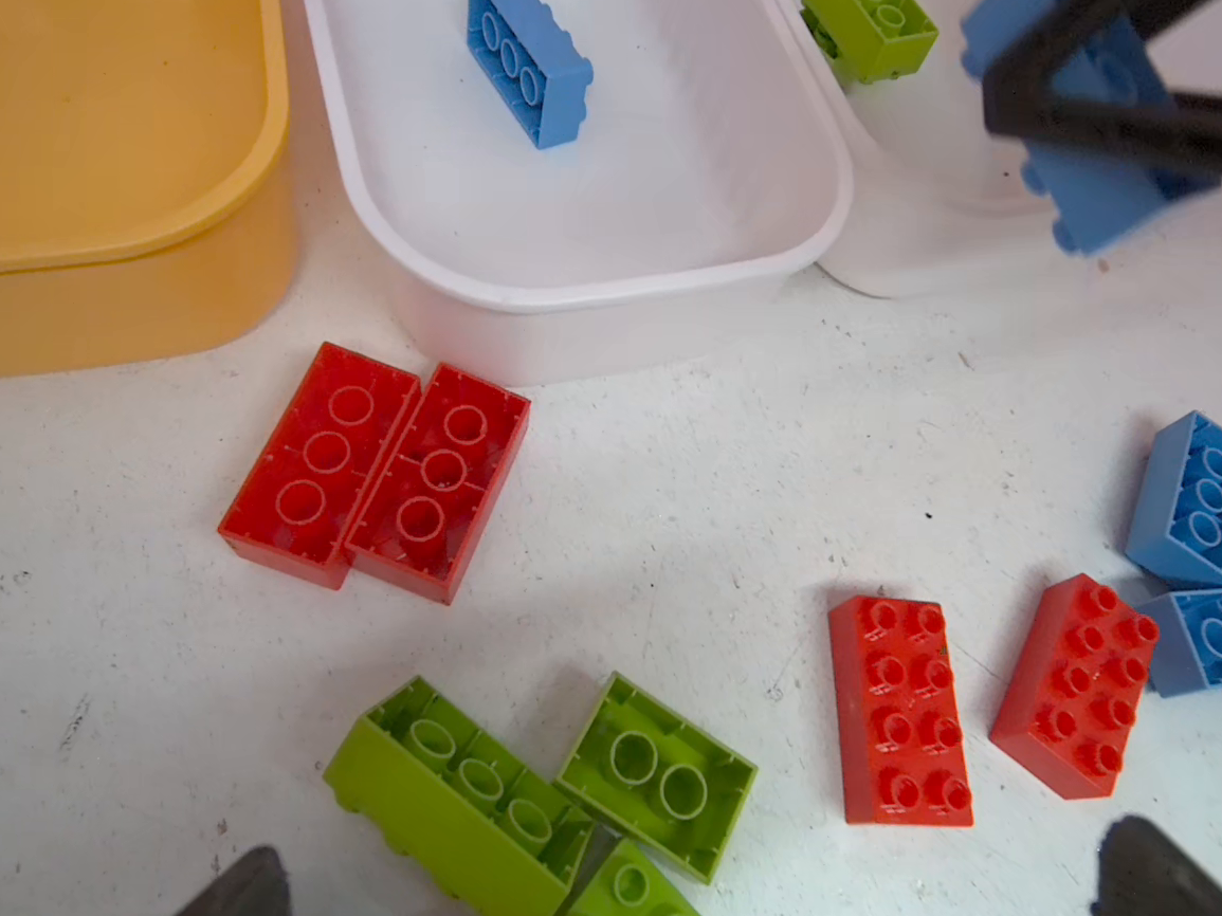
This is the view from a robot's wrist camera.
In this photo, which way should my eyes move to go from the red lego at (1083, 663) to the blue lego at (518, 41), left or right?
Left
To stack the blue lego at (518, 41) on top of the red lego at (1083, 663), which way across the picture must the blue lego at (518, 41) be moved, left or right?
Right
